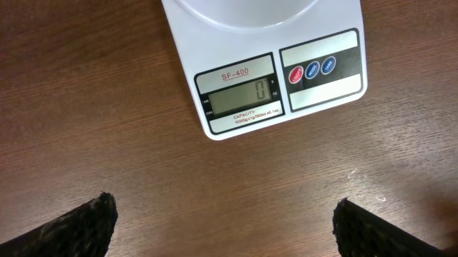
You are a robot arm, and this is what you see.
Operator: In gripper terms, how much left/right and up/down until the tool tip points at the scale at (273, 52) in mm?
Robot: 36 mm right; 45 mm up.
Operator: Quick one: lateral offset from the jaws to the display at (250, 93) in mm?
Robot: 19 mm right.
Operator: How far must you still advance to be level with the display at (250, 93) in mm?
Robot: 122 mm.
Operator: 300 mm forward along the gripper axis — would that still leave it short of the scale at (273, 52)? Answer yes or no.
Robot: No.
